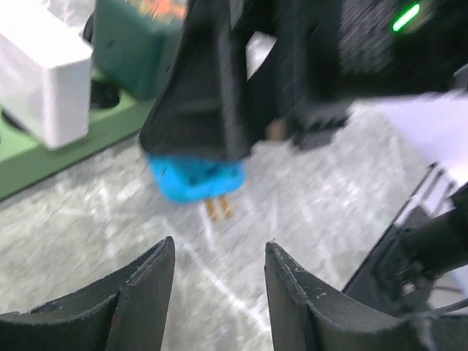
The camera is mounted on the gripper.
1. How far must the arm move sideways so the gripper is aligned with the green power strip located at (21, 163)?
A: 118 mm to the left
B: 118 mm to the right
A: 118 mm to the left
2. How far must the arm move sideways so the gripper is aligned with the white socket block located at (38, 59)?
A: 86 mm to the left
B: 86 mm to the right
A: 86 mm to the left
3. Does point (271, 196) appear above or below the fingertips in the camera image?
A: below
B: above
B: above
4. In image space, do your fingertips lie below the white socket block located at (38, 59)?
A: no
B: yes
B: yes
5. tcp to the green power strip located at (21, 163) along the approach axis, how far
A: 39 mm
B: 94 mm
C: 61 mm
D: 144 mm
C: 61 mm
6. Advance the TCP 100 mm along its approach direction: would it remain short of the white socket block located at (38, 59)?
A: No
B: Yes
A: No
